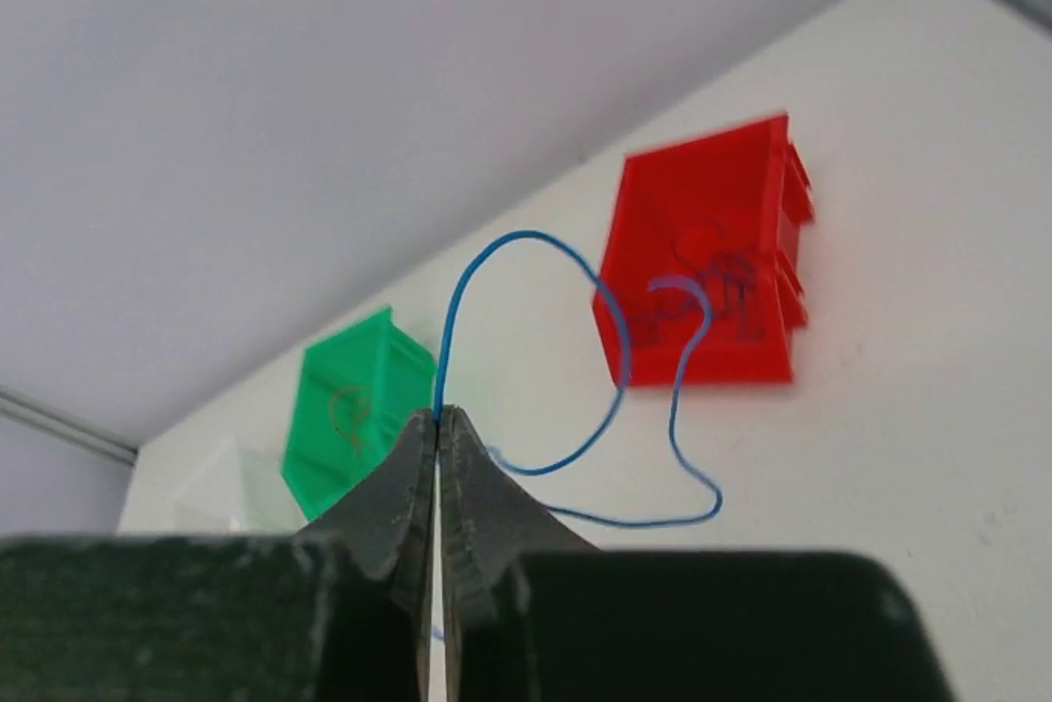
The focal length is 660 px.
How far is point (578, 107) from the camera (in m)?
0.658
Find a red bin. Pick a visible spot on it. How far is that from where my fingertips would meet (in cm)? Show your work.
Where the fingertips would meet: at (439, 420), depth ≈ 14.9 cm
Red bin: at (715, 191), depth ≈ 50.3 cm
Ahead = object depth - fingertip depth = 50.3 - 14.9 = 35.4 cm
Right of the fingertips ≈ 20.9 cm
Down from the fingertips ≈ -13.3 cm
Distance = √(ahead² + right² + down²) = √(35.4² + 20.9² + (-13.3)²) = 43.2 cm
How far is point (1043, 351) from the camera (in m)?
0.350
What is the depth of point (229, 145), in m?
0.664
